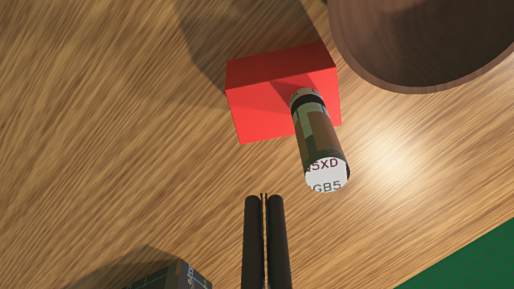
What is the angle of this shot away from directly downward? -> 34°
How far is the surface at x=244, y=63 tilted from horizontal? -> 90°
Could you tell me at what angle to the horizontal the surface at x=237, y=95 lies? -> 0°
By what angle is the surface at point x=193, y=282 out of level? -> 90°
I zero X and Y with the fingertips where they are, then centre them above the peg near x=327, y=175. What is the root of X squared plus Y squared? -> 3.3 cm
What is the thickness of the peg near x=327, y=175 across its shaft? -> 2.0 cm
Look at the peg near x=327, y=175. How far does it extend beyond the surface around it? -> 7.0 cm
